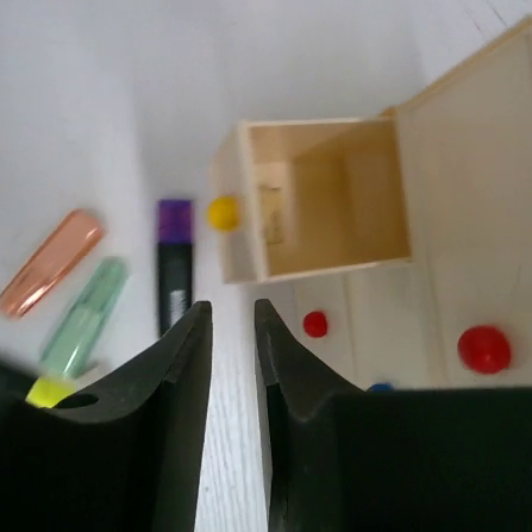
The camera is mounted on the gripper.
Prompt: I want to add a text label beside the purple-capped black highlighter at (x=174, y=211) on its side away from the gripper. Should it go to the right or left of the purple-capped black highlighter at (x=174, y=211)?
Response: left

Prompt: In a mirror-image copy of the picture, is the orange highlighter at (x=79, y=231) farther left than the yellow knob?
Response: no

Prompt: Suppose the image is cut down the middle and the two halves trade places. Would the orange highlighter at (x=79, y=231) then sit in the left-hand half?
Response: no

Prompt: In a y-up frame laid over the photo, is the y component of the offset vector from the yellow cap at (x=48, y=392) toward the purple-capped black highlighter at (x=174, y=211) positive or negative?
Response: positive

Prompt: To have a horizontal scan of the image reach the yellow knob only after the yellow cap at (x=48, y=392), should it begin at the left or right edge?
Response: left

Prompt: Fill the blank with right or left so the sentence is correct for the camera view: 'The gripper is not to the ___ of the yellow cap at (x=48, y=392).'
Response: left

